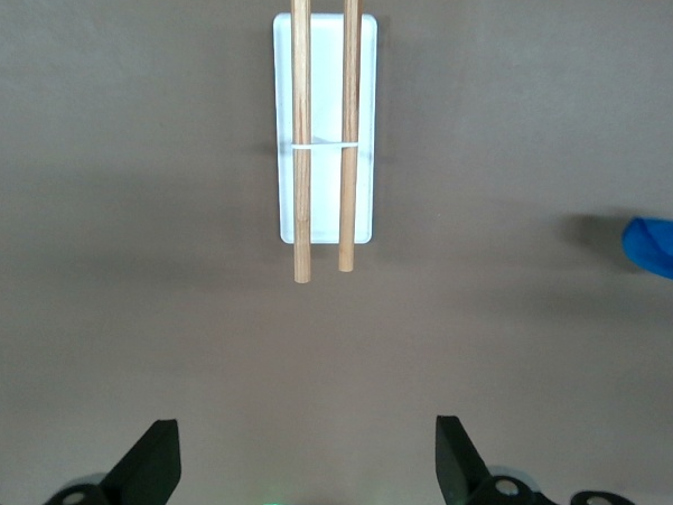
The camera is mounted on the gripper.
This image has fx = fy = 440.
In this photo, of the spot at (x=151, y=133) and the spot at (x=252, y=394), the one closer to the camera is the spot at (x=151, y=133).
Along the camera's viewing axis, the towel at (x=659, y=248) is 469 mm out.
The nearer to the camera, of the rack at (x=324, y=133) and the spot at (x=666, y=412), is the rack at (x=324, y=133).
Measured from the camera, the closer of the spot at (x=366, y=442) and the spot at (x=31, y=240) is the spot at (x=31, y=240).
The photo places the spot at (x=390, y=76) at a depth of 462 mm.
